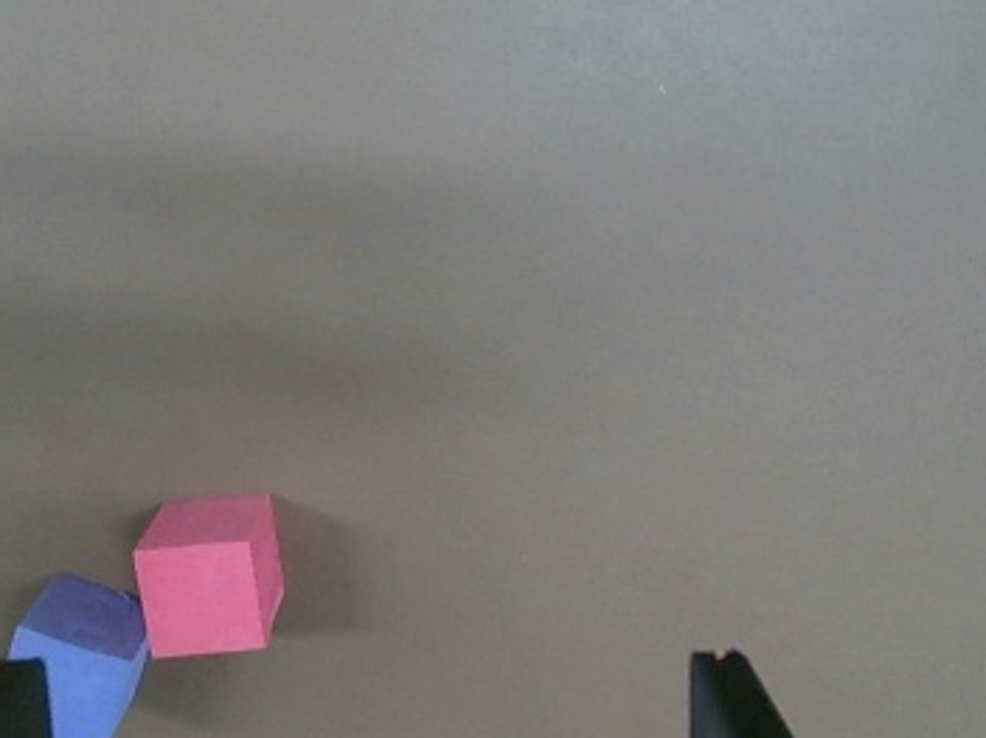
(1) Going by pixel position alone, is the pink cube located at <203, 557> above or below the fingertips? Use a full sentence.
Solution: In the photo, the pink cube located at <203, 557> is above the fingertips.
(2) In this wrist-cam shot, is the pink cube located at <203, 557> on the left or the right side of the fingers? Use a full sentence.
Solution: To grasp the pink cube located at <203, 557>, the jaws have to slide left.
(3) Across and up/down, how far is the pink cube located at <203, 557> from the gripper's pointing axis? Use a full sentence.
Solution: The sideways and vertical offset from the gripper's axis to the pink cube located at <203, 557> is 104 mm to the left and 121 mm down.
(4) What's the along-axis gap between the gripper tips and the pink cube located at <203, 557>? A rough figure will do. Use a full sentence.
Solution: The fingertips would come level with the pink cube located at <203, 557> after a forward move of 358 mm.
